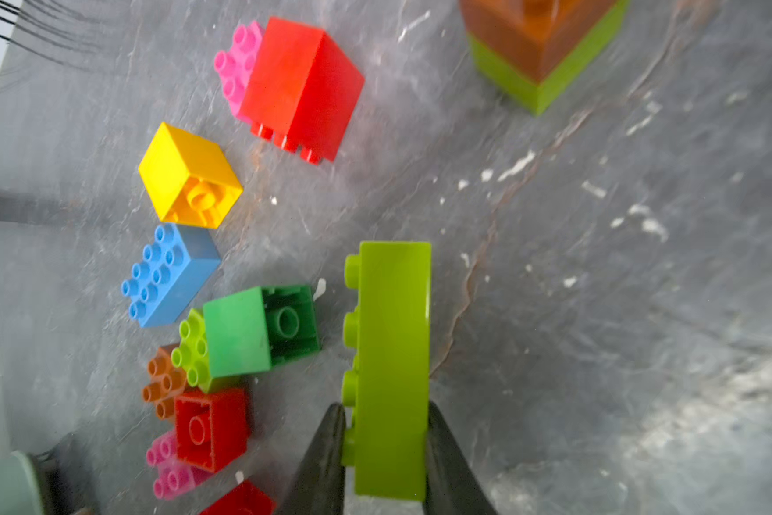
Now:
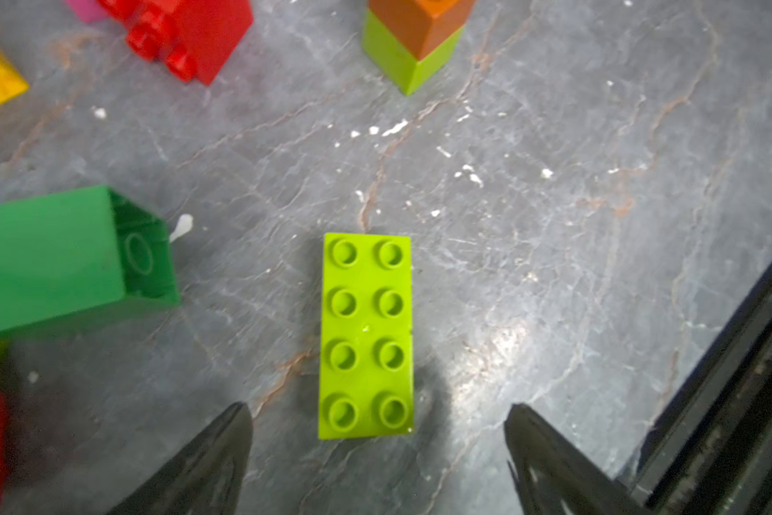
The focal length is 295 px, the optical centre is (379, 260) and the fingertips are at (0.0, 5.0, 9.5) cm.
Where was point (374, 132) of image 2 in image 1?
[487, 178]
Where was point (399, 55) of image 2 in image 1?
[515, 78]
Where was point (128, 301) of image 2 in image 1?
[274, 368]
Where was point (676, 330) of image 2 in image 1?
out of view
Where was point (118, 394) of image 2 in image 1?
[291, 404]
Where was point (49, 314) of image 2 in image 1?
[238, 373]
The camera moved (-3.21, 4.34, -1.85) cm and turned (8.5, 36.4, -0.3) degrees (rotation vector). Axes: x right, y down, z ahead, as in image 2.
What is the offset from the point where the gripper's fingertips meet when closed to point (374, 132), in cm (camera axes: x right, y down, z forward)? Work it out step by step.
Match in image 1: (487, 178)
Lens distortion: small
Corrected for the turn = (487, 178) rotated by (-8.5, -36.4, 0.3) degrees = (292, 226)
Disparity in y = 226 - 132 = 94 px
Pixels from centre = 226 - 260 = -34 px
Depth = (focal length · move down - pixels from centre · move ahead) / disparity = (295 · 4.34 - (-34) · (-1.85)) / 94 = (1280.3 - 62.9) / 94 = 1217.4 / 94 = 13.0 cm
Right of the camera ≈ -0.2 cm
Down from the camera ≈ -5.3 cm
From the fingertips = (right, down, depth) - fingertips = (-0.2, -5.3, 13.0) - (0.0, 5.0, 9.5) = (-0.2, -10.3, 3.5) cm
If I closed now, would that point be between the fingertips? no
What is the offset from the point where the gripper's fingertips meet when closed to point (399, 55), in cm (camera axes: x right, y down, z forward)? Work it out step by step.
Match in image 1: (515, 78)
Lens distortion: small
Corrected for the turn = (515, 78) rotated by (-8.5, -36.4, 0.3) degrees = (316, 145)
Disparity in y = 145 - 55 = 90 px
Pixels from centre = 145 - 260 = -115 px
Depth = (focal length · move down - pixels from centre · move ahead) / disparity = (295 · 4.34 - (-115) · (-1.85)) / 90 = (1280.3 - 212.75) / 90 = 1067.55 / 90 = 11.9 cm
Right of the camera ≈ 0.8 cm
Down from the camera ≈ -7.8 cm
From the fingertips = (right, down, depth) - fingertips = (0.8, -7.8, 11.9) - (0.0, 5.0, 9.5) = (0.8, -12.8, 2.4) cm
If I closed now, would that point be between the fingertips? no
